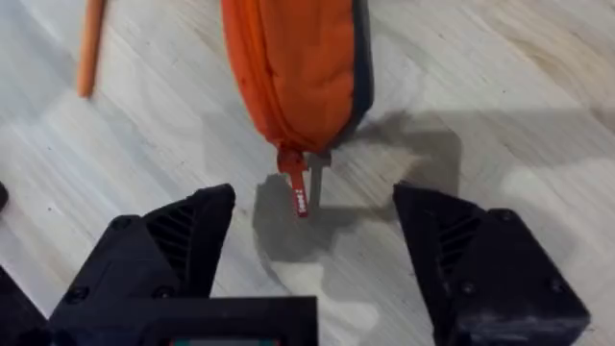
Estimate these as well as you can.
### the depth at the spot at (x=479, y=193) in inches? No need to be exact.
9 inches

### Distance, the spot at (x=370, y=149) to the spot at (x=325, y=86) in inches? No need to be exact.
3 inches

### Find the distance between the spot at (x=325, y=86) and the camera. I need it in inches. No need to be exact.
8 inches

